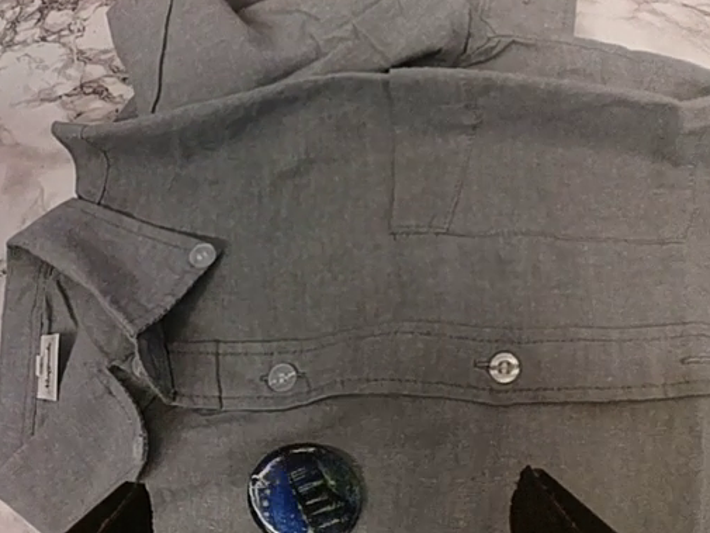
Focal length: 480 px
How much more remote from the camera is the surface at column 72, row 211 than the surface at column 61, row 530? approx. 5.1 centimeters
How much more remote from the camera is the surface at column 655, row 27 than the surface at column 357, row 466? approx. 4.8 centimeters
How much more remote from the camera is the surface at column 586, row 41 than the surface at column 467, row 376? approx. 3.3 centimeters
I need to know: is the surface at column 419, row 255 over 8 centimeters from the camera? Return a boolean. true
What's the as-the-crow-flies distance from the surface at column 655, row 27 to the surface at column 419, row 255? approx. 20.1 centimeters
